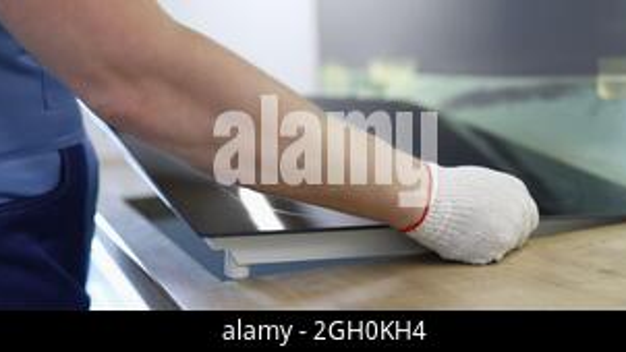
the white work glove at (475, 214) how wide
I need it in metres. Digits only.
0.09

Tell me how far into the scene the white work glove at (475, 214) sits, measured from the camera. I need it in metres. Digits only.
1.23

